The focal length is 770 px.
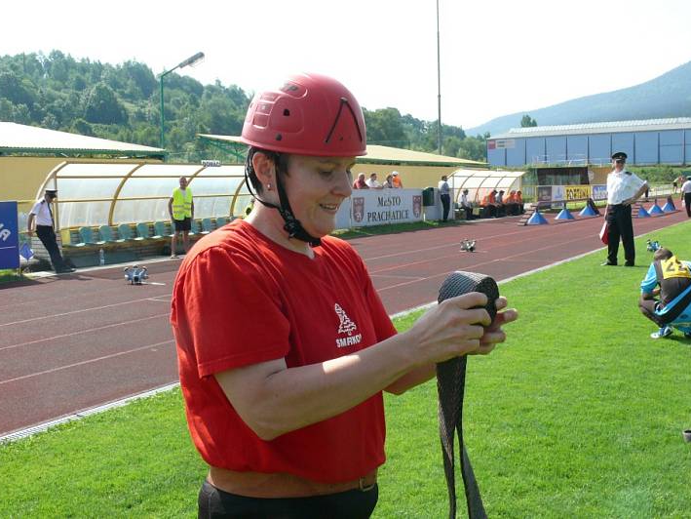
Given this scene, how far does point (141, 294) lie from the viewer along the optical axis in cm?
1350

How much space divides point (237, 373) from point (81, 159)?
115 feet

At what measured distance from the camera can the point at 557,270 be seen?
48.0ft

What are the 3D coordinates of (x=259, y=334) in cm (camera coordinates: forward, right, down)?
(169, -19, 16)

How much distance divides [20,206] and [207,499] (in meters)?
26.7

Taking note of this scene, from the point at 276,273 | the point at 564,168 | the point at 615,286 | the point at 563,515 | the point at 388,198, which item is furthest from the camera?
the point at 564,168

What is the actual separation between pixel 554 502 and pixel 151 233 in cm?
1804

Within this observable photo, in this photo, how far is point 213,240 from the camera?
183 cm

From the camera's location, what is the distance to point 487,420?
5.59m

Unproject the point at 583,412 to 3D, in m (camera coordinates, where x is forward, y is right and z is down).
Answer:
(5.71, 1.77, 1.14)

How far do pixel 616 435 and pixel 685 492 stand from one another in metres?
0.88

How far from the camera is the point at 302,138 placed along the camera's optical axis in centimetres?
185

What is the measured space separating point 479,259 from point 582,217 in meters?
17.8

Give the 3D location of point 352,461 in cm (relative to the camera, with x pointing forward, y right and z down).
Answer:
(195, 2, 51)

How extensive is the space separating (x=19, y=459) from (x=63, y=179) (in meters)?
15.6

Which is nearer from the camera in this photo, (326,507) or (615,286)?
(326,507)

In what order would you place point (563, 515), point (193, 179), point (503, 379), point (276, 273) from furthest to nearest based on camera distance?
point (193, 179)
point (503, 379)
point (563, 515)
point (276, 273)

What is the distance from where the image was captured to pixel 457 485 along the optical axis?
4.57 metres

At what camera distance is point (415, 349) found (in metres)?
1.63

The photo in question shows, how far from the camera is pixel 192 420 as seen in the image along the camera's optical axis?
1935 mm

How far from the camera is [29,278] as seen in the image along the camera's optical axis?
16.1 m

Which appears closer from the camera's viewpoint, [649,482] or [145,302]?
[649,482]

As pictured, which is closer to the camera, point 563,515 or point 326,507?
point 326,507
